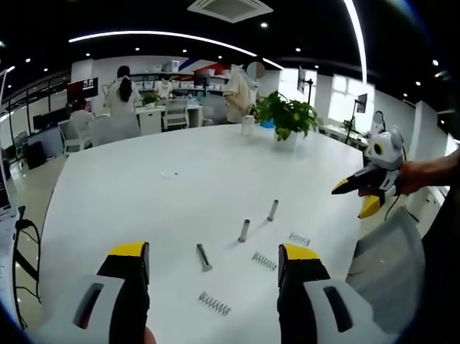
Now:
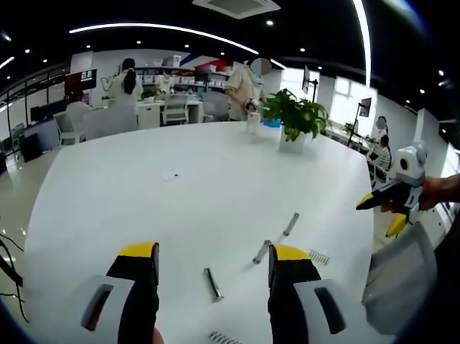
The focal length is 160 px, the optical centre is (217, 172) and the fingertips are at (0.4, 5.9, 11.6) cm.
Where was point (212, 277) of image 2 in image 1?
[204, 251]
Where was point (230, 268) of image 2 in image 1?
[219, 244]
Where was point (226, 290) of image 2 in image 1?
[215, 261]
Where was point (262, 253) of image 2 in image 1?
[245, 232]
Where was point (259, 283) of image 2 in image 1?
[242, 257]
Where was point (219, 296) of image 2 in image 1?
[208, 265]
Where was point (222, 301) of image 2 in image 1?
[211, 270]
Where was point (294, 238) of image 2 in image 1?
[277, 223]
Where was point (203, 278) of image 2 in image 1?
[196, 251]
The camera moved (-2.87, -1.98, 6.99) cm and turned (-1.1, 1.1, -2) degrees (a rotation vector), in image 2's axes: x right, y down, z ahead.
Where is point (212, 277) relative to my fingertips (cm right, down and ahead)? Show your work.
Match in image 1: (204, 251)
Lens distortion: too large to triangulate
Estimated depth ≈ 21.3 cm
Right of the camera ≈ -0.7 cm
Down from the camera ≈ 16.5 cm
From the fingertips = (right, down, depth) - fingertips = (-0.7, 16.5, 21.3) - (0.4, 5.9, 11.6) = (-1.1, 10.6, 9.7) cm
Between the fingers? no
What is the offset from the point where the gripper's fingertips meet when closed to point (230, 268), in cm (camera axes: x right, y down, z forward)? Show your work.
Match in image 1: (219, 244)
Lens distortion: too large to triangulate
Estimated depth ≈ 23.3 cm
Right of the camera ≈ 2.2 cm
Down from the camera ≈ 16.0 cm
From the fingertips = (right, down, depth) - fingertips = (2.2, 16.0, 23.3) - (0.4, 5.9, 11.6) = (1.8, 10.1, 11.7) cm
Between the fingers? no
